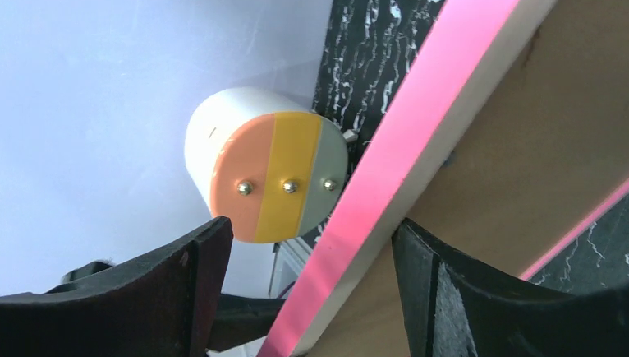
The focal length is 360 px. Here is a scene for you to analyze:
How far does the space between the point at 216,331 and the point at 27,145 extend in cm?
53.1

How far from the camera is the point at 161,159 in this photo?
0.655m

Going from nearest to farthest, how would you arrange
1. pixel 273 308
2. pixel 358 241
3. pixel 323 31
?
pixel 358 241 → pixel 273 308 → pixel 323 31

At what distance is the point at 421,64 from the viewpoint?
0.099 meters

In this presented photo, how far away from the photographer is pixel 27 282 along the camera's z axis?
2.032ft

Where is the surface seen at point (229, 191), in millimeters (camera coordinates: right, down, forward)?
(-122, 18, 520)

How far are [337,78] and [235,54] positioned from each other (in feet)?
0.629

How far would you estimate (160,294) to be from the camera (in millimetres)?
86

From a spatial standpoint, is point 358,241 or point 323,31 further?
point 323,31

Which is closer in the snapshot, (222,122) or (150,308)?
(150,308)

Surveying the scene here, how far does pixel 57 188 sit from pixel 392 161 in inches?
25.68

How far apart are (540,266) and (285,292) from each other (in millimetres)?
615

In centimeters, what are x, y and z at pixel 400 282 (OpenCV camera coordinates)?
(3.2, 3.8, 12.9)

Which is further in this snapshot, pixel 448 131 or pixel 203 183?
pixel 203 183

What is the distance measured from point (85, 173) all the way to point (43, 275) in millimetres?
199

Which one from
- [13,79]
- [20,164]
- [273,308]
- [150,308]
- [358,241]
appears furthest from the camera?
[20,164]

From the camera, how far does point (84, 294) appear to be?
0.068 m

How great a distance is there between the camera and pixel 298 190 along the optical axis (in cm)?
58.1

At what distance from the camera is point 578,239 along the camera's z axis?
0.350 meters

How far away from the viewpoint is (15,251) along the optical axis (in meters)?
0.592

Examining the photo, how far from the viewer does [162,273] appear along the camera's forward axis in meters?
0.089

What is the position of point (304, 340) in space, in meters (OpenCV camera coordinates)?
(-0.005, 0.074, 0.162)

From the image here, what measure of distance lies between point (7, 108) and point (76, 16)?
16.4 centimetres
